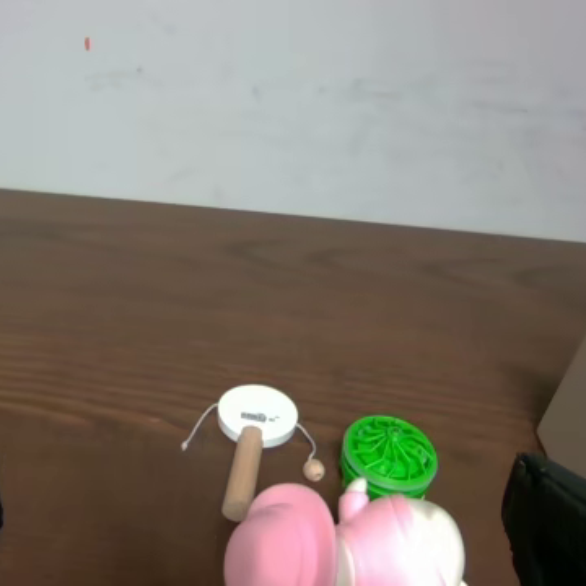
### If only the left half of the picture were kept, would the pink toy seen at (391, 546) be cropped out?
Yes

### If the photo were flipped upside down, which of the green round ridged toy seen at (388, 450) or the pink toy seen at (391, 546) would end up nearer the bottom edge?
The green round ridged toy

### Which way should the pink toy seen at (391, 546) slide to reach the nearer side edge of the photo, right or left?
Right

